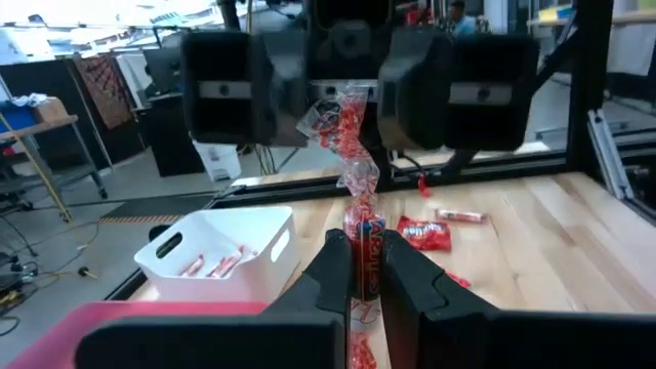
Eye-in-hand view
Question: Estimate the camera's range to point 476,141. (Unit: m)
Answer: 0.178 meters

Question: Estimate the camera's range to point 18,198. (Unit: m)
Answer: 4.099 meters

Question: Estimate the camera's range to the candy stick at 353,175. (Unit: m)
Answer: 0.104 meters

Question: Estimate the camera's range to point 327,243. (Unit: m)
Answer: 0.095 meters

